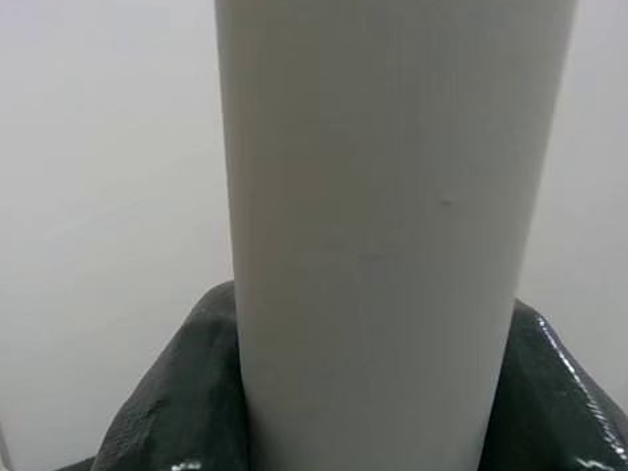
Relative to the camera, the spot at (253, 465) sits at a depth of 6.7 centimetres.
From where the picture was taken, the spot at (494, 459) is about 6.2 centimetres away.
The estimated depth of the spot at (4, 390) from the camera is 47.8 centimetres.
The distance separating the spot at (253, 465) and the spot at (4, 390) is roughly 50.7 centimetres.
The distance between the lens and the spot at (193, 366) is 6.1 centimetres.
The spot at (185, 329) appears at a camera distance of 6.8 centimetres.
